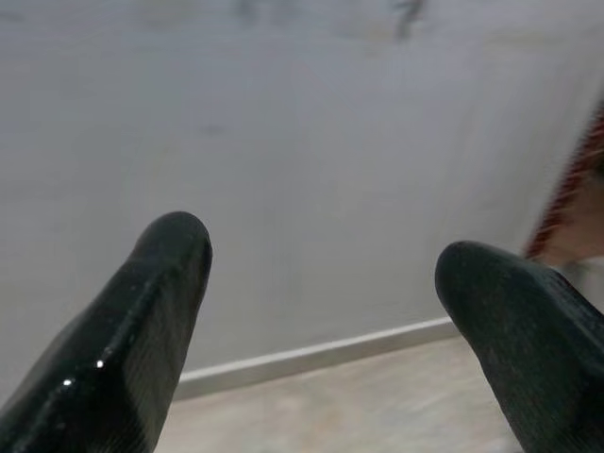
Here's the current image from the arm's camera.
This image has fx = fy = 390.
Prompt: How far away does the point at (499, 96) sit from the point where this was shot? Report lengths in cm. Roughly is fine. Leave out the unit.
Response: 73

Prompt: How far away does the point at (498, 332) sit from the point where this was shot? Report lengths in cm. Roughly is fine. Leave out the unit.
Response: 8

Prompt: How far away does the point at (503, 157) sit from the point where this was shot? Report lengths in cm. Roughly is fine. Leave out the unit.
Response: 80

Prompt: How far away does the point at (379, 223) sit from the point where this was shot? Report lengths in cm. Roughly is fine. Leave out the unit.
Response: 80

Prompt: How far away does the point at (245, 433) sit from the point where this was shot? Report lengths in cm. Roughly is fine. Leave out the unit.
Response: 86

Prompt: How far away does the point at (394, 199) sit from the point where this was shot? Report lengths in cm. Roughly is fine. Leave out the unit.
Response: 78

